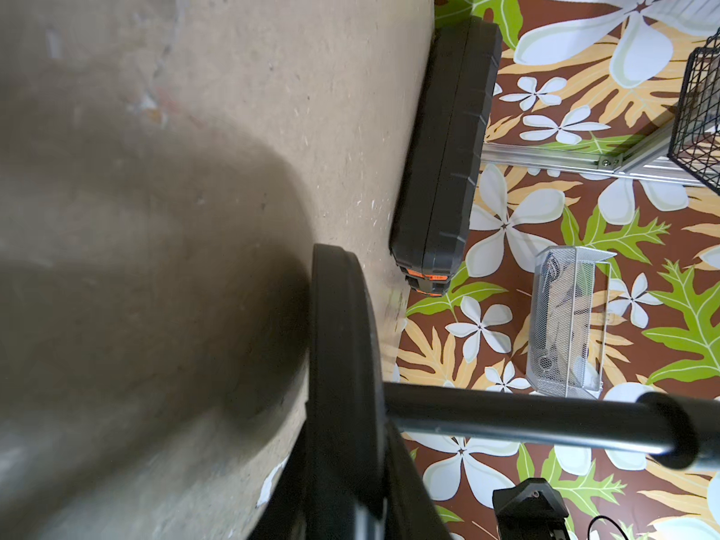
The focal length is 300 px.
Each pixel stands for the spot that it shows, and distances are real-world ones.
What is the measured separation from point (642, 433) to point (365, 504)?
111mm

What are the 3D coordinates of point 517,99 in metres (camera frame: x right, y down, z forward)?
(0.277, -0.283, 0.538)

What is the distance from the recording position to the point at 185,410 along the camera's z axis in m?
0.09

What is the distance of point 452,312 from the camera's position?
747 mm

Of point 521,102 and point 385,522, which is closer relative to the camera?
point 385,522

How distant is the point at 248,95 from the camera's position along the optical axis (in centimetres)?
8.7

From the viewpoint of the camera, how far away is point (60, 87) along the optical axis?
47 millimetres

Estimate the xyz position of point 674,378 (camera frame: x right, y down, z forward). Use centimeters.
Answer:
(62.7, 20.2, 62.4)

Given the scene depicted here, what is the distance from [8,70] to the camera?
4.1 centimetres

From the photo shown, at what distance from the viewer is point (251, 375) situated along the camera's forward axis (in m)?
0.12

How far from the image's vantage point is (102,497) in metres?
0.07

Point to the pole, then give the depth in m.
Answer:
(531, 416), 0.110 m

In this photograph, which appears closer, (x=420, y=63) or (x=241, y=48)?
(x=241, y=48)

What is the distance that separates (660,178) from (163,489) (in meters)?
0.92

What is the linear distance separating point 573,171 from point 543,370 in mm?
425

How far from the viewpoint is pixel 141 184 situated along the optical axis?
0.06 m

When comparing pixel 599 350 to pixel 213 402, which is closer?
pixel 213 402

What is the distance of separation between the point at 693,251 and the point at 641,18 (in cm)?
51.1
